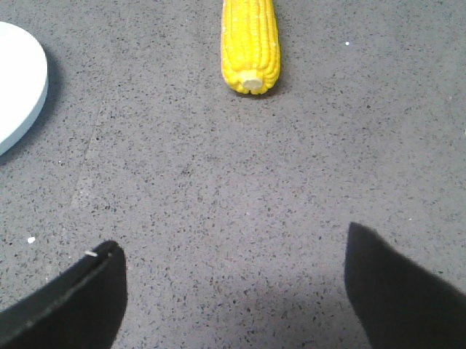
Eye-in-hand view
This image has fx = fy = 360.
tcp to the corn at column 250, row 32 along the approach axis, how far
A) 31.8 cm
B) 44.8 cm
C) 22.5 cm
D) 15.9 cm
C
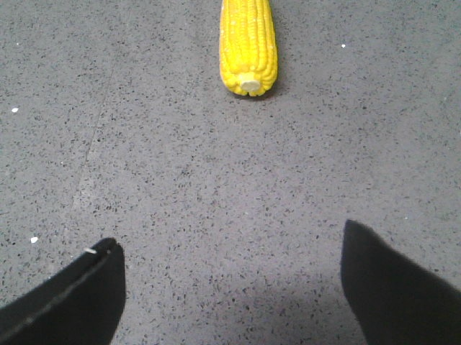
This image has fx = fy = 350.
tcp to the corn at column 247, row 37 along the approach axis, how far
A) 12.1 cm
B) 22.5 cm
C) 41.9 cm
B
